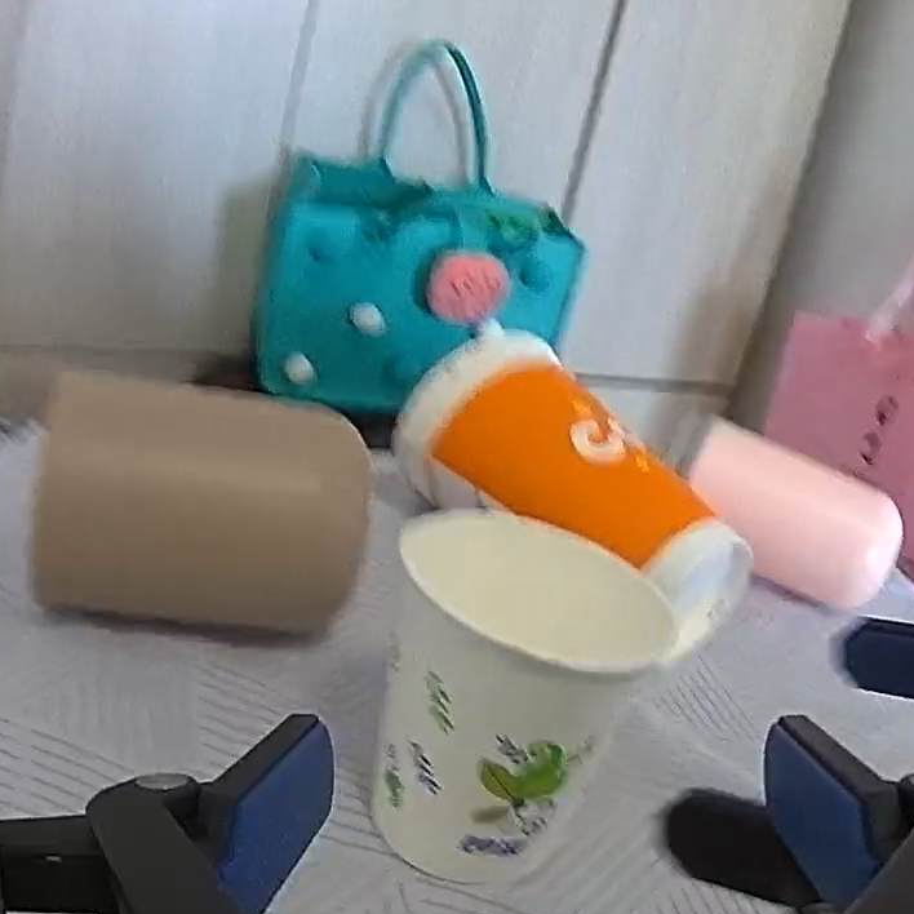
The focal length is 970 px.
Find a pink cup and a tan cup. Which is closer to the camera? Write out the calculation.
Pink cup: pixel (799, 513), depth ≈ 42.5 cm
Tan cup: pixel (199, 519), depth ≈ 27.3 cm
Compare the depths: 27.3 < 42.5
Closer to the camera: tan cup
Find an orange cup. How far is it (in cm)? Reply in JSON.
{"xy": [573, 474], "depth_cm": 35.9}
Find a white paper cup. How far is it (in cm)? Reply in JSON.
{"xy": [515, 706], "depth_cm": 21.0}
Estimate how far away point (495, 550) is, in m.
0.247
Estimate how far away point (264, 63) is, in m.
0.878
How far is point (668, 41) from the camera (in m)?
1.061
